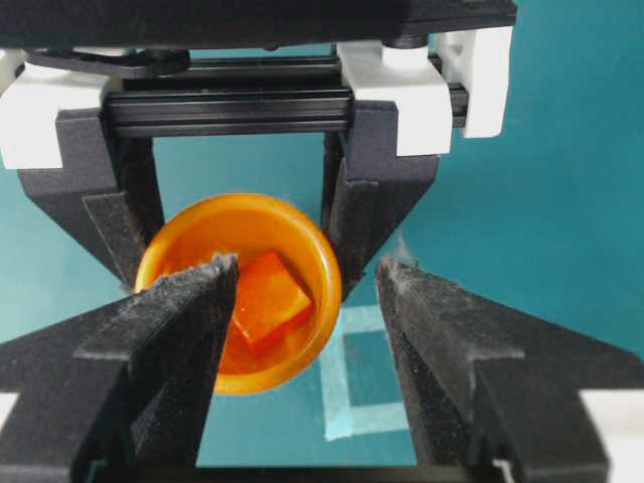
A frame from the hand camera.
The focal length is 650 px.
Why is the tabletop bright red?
The tabletop isn't red; it is a teal or blue-green colour.
How far does the camera sit from the point at (478, 394)?
Approximately 3.6 inches.
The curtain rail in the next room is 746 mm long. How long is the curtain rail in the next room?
The curtain rail in the next room is 746 mm long.
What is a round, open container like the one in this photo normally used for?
It is normally used for holding food or small items.
I'm checking: the block at (270, 300) further than 10 inches from the camera?
Nope.
What's the distance from my viewpoint to the pale tape square at (367, 371)?
Approximately 11.2 inches.
farther from camera: the point at (341, 131) or the point at (485, 188)?
The point at (485, 188).
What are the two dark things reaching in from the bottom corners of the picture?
Gripper fingers
